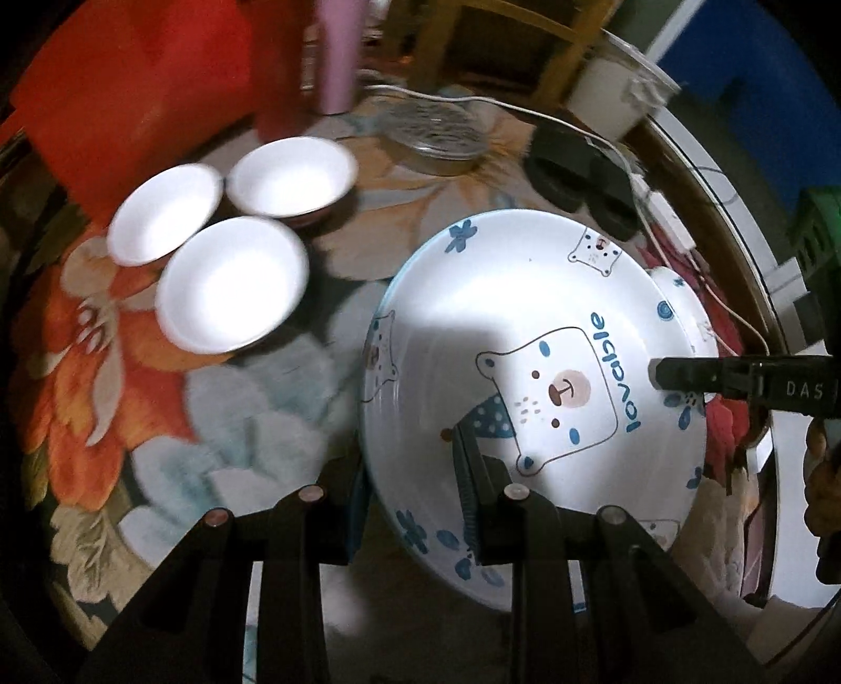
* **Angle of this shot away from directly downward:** 25 degrees
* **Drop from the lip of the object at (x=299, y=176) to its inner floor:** 3.7 cm
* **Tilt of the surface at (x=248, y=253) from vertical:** 41 degrees
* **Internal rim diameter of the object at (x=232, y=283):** 10.1 cm
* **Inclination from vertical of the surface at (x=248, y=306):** 84 degrees
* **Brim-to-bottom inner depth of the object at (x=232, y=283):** 3.5 cm
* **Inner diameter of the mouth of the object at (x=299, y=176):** 10.0 cm
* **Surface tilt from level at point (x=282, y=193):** 22 degrees
